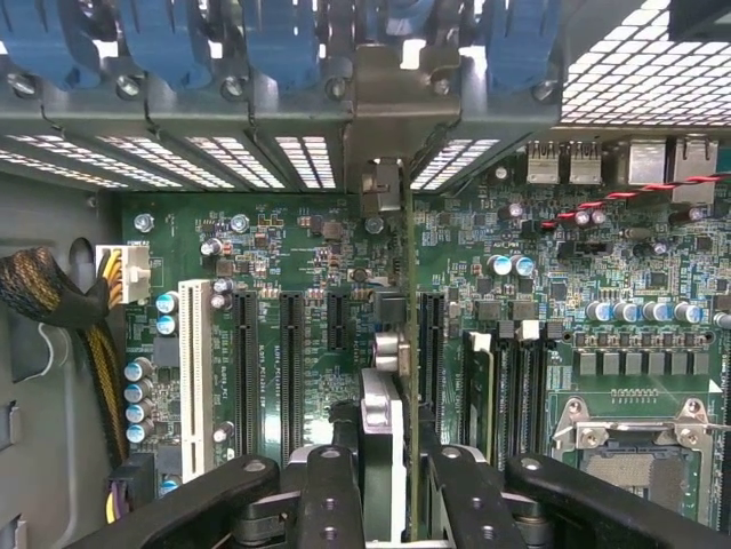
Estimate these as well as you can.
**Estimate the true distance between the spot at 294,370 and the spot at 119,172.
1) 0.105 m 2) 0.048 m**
1

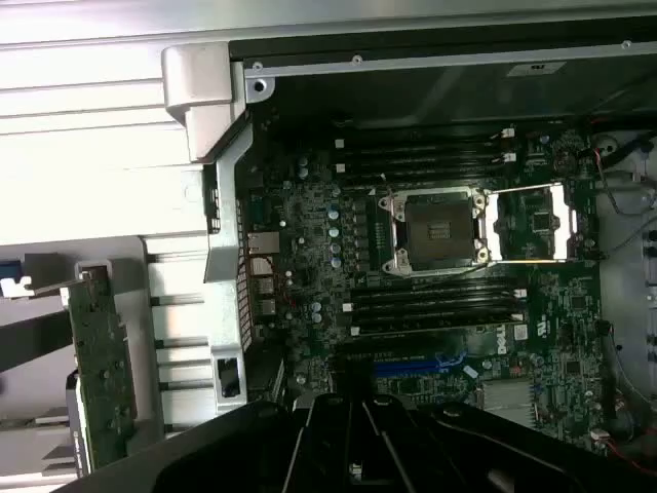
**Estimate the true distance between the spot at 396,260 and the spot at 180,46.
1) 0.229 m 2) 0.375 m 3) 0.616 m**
1

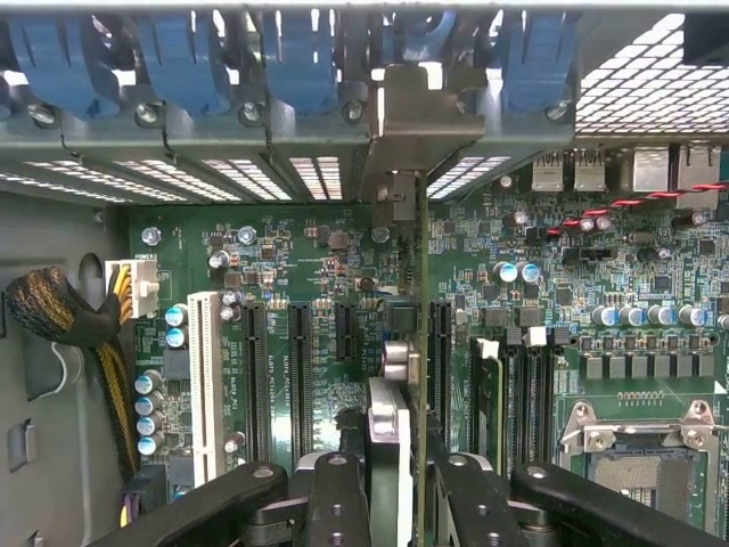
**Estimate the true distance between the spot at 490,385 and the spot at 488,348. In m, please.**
0.017 m

